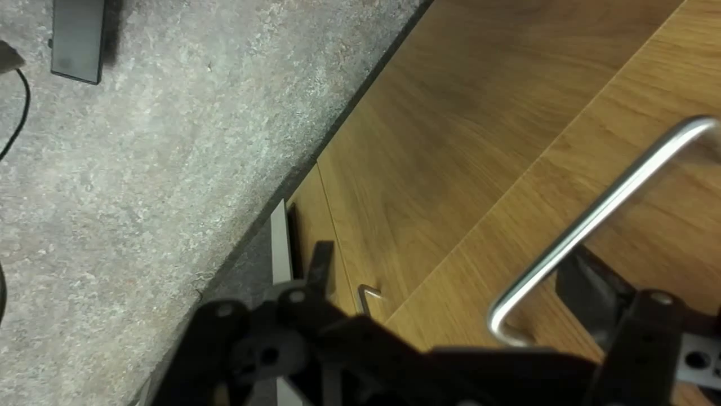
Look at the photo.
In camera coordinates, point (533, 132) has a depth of 0.361m.
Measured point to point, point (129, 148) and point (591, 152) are 0.861m apart.
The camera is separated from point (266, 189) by 0.974m.
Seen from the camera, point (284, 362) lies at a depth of 0.117m.
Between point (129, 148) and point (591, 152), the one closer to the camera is point (591, 152).
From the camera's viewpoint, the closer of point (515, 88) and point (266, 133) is point (515, 88).
